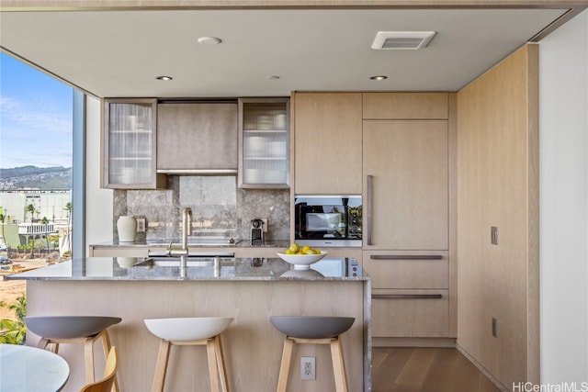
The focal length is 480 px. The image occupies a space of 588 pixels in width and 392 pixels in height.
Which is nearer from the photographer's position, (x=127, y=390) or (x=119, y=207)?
(x=127, y=390)

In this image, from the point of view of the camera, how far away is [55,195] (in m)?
4.68

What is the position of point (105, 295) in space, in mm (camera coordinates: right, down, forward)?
(-1073, 564, 2734)

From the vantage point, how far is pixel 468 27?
2.75 meters

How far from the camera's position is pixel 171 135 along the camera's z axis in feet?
15.3

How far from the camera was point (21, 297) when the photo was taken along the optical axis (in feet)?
13.8

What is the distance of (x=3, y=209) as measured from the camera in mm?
4168

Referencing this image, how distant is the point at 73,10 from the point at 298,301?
1978mm

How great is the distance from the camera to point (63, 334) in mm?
2375

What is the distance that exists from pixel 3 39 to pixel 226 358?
2358 millimetres

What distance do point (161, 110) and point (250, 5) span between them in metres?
2.44

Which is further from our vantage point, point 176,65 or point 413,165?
point 413,165

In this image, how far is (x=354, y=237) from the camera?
14.4 ft

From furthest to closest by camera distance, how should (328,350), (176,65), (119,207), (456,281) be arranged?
(119,207) > (456,281) > (176,65) > (328,350)

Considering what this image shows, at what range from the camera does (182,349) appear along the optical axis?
2.74 metres

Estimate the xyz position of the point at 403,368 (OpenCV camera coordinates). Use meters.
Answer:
(0.85, 1.34, 3.73)

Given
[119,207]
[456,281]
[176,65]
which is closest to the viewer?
[176,65]

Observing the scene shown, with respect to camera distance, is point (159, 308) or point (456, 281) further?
point (456, 281)

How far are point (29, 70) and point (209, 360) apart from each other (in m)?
3.35

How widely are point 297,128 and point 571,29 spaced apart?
2288mm

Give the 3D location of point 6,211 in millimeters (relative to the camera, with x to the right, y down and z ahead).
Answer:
(-2503, 136, 4195)

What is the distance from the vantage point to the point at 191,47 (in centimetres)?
311

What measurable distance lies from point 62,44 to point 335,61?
1.80 metres
